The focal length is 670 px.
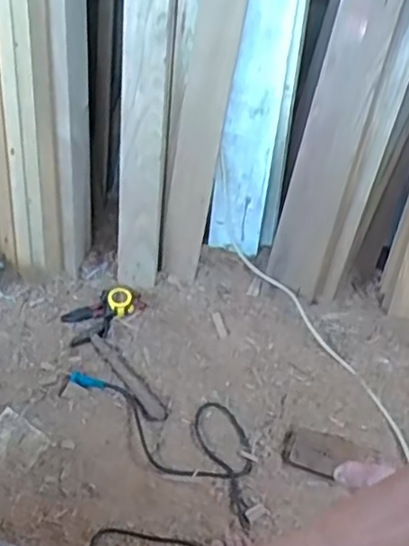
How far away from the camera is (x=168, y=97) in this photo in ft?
4.507

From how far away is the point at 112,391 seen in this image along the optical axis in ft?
4.527

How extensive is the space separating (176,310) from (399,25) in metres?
0.717

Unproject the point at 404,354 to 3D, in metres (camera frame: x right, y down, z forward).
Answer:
(0.423, 0.175, 1.432)

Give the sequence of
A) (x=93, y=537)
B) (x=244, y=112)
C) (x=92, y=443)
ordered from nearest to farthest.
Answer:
1. (x=93, y=537)
2. (x=92, y=443)
3. (x=244, y=112)

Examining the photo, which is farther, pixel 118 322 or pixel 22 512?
pixel 118 322

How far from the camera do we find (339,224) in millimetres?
1540

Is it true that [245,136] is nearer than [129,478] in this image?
No

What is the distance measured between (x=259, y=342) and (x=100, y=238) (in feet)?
1.651

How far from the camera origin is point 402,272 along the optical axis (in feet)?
4.771

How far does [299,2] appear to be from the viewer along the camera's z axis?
1274 mm

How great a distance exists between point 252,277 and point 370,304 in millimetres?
276

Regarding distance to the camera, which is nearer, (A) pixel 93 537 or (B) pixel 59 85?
(A) pixel 93 537

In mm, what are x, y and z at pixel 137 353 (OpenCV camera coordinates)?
(-144, 175, 1433)

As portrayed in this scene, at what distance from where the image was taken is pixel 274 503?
123.6 centimetres

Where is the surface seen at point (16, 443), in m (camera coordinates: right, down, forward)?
(-0.385, 0.347, 1.330)

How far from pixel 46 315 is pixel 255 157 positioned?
1.922 feet

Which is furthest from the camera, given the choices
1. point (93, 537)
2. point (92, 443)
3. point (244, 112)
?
point (244, 112)

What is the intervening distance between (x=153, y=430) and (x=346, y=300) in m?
0.553

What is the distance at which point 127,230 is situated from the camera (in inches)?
59.98

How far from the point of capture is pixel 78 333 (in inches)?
58.02

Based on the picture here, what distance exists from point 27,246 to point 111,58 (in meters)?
0.455

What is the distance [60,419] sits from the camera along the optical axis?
135.7 centimetres
